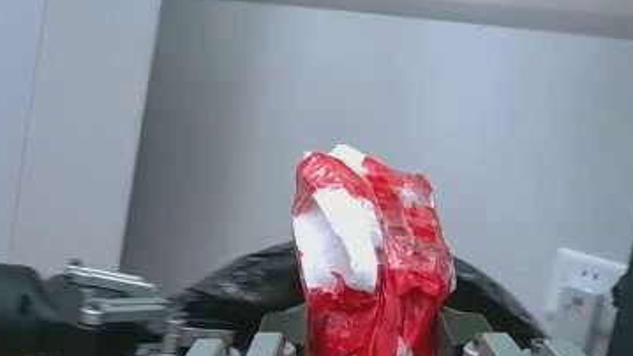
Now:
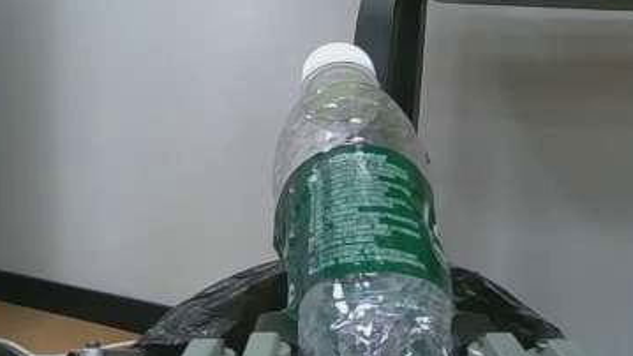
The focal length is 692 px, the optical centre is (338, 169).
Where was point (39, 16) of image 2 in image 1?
[235, 102]
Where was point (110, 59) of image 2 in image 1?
[301, 158]
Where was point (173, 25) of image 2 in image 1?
[377, 134]
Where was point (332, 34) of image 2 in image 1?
[566, 176]
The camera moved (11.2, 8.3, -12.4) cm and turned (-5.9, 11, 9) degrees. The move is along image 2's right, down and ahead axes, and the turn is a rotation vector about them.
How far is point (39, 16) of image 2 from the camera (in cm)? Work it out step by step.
In image 1: (235, 102)
Lens distortion: small
Without the rotation = (235, 102) rotated by (5.9, -11, -9) degrees = (75, 53)
Disparity in y = 53 - 16 = 37 px
Pixels from centre = 53 - 169 = -116 px
Depth = (focal length · move down - pixels from centre · move ahead) / disparity = (692 · 8.3 - (-116) · (-12.4)) / 37 = (5743.6 - 1438.4) / 37 = 4305.2 / 37 = 116.4 cm
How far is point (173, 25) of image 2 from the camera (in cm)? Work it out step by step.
In image 1: (377, 134)
Lens distortion: small
Without the rotation = (377, 134) rotated by (5.9, -11, -9) degrees = (232, 66)
Disparity in x = 232 - 173 = 59 px
Pixels from centre = 232 - 338 = -106 px
Depth = (focal length · move right - pixels from centre · move ahead) / disparity = (692 · 11.2 - (-106) · (-12.4)) / 59 = (7750.4 - 1314.4) / 59 = 6436 / 59 = 109.1 cm
